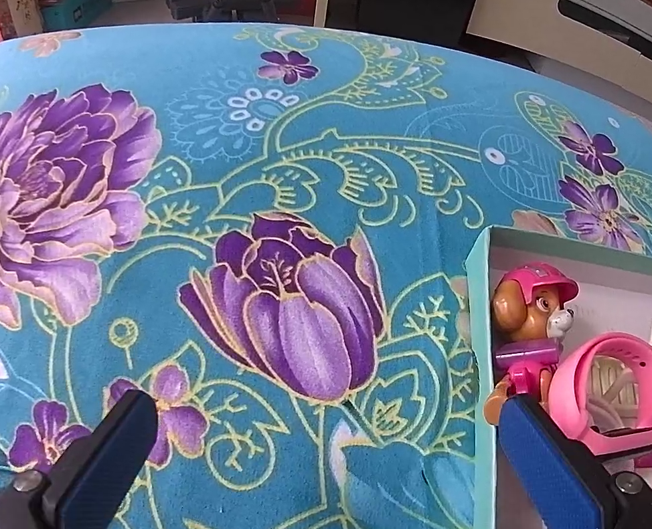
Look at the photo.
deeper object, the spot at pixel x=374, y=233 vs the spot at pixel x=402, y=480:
the spot at pixel x=374, y=233
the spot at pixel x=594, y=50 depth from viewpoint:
1023 mm
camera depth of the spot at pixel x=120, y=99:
250 mm
